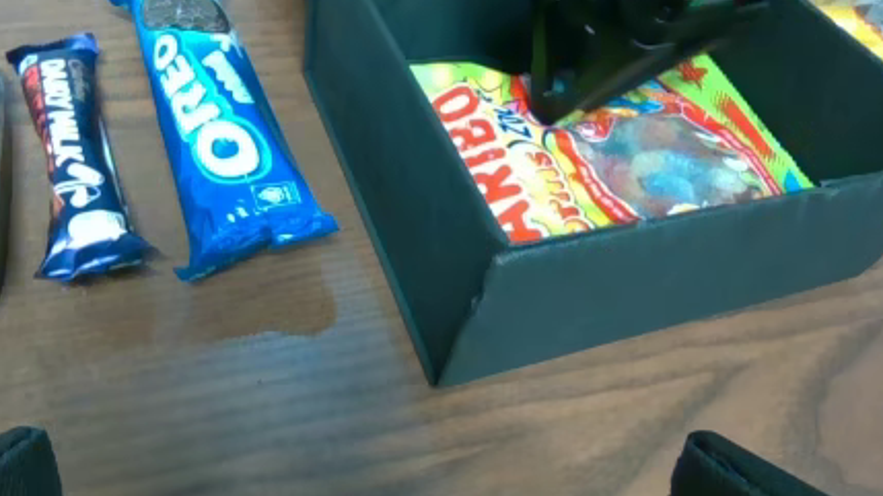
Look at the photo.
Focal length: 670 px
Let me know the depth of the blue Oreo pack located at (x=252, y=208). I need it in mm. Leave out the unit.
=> 237
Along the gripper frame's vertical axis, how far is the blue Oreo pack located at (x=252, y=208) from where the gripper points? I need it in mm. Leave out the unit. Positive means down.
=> 25
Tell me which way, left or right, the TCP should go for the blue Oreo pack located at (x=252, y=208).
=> left
